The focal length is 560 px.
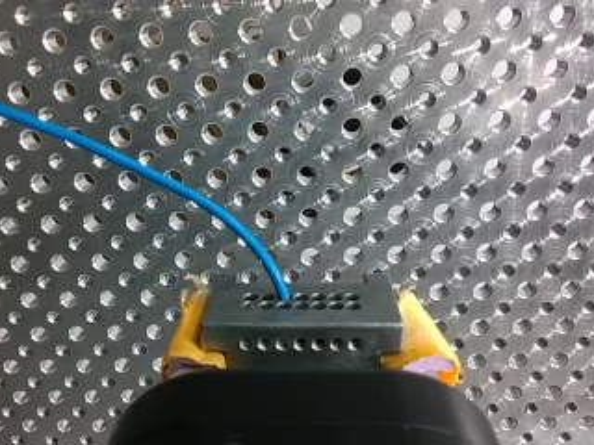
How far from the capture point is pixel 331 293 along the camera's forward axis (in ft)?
0.43

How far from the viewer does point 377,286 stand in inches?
5.19

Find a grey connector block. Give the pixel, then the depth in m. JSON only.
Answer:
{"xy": [305, 321], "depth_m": 0.120}

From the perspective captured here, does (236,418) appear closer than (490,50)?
Yes

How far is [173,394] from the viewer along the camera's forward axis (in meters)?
0.09

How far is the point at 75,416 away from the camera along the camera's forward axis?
30.5cm

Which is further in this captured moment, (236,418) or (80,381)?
(80,381)

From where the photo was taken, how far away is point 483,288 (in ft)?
0.88

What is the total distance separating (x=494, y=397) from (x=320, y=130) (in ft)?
0.55

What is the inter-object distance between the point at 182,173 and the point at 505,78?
14.1 centimetres

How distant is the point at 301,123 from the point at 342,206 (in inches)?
1.64

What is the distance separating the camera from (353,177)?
0.811ft

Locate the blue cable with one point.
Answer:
(129,167)

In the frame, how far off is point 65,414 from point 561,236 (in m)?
0.27

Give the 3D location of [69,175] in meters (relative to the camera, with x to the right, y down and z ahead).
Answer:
(-0.102, -0.021, 0.251)

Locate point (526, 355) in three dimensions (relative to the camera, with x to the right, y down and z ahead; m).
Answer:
(0.114, 0.066, 0.279)

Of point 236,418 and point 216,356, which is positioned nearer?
point 236,418

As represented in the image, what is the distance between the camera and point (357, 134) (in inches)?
9.44

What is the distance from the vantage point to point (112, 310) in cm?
27.8
